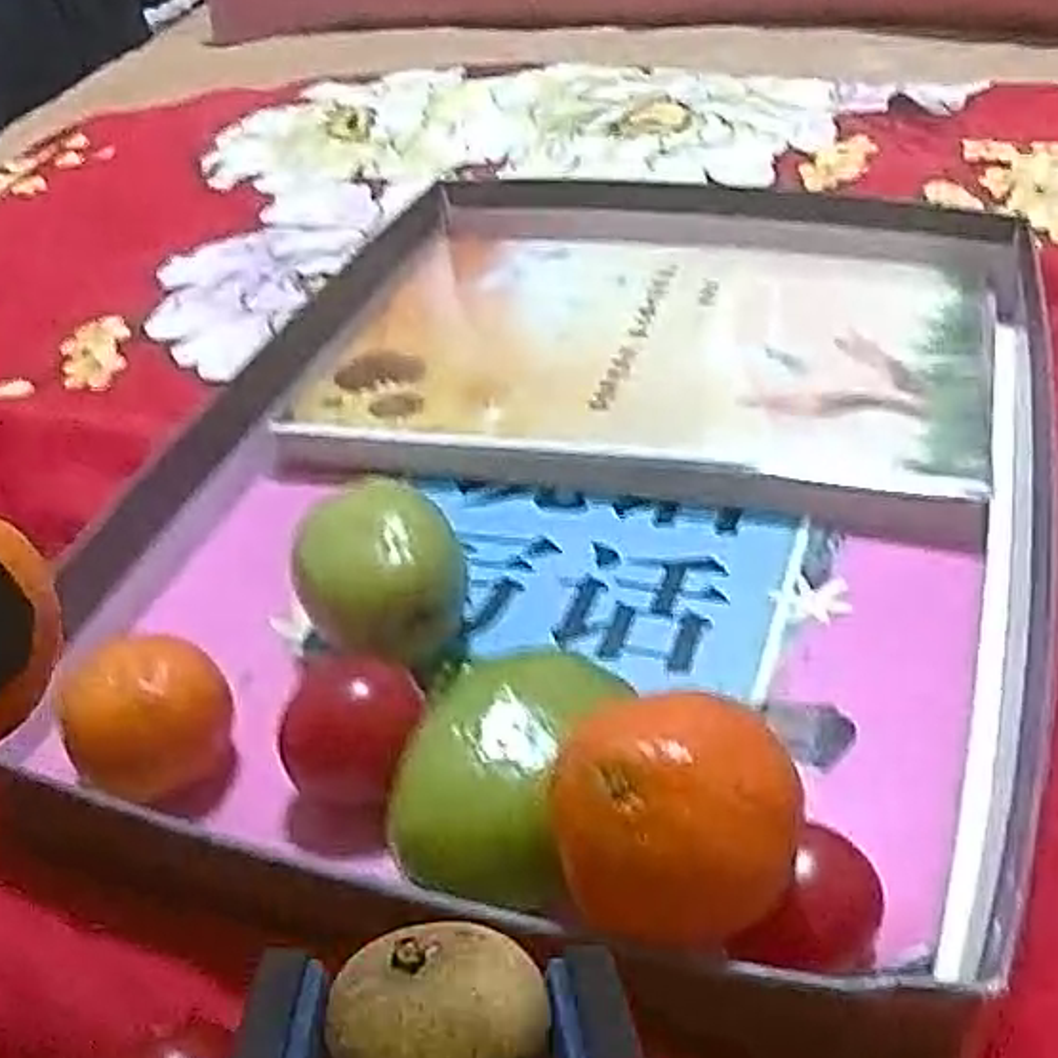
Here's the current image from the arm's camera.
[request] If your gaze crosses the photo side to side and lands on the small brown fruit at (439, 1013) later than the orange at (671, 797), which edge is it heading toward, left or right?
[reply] left
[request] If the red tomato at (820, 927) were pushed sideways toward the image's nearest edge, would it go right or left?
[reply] right
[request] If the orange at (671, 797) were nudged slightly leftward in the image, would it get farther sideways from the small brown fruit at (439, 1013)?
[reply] no
